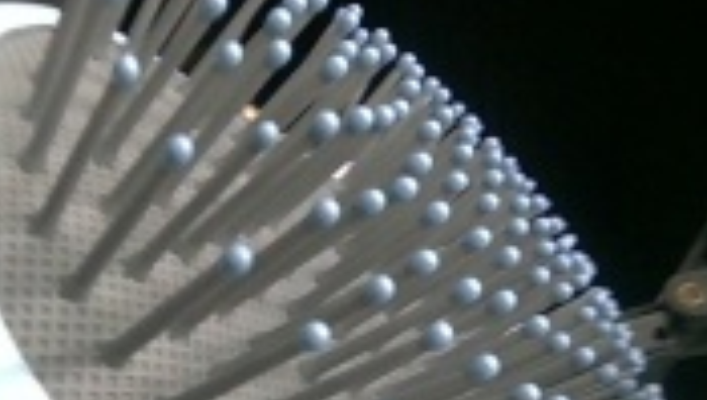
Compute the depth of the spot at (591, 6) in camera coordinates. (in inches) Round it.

49 inches.

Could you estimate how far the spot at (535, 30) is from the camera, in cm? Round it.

129 centimetres.

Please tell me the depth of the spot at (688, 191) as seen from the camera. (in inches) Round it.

47 inches.

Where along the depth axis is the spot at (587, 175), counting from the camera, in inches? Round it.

50 inches.

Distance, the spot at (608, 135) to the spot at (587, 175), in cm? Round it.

6 centimetres.

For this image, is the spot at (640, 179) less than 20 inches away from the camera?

Nope.

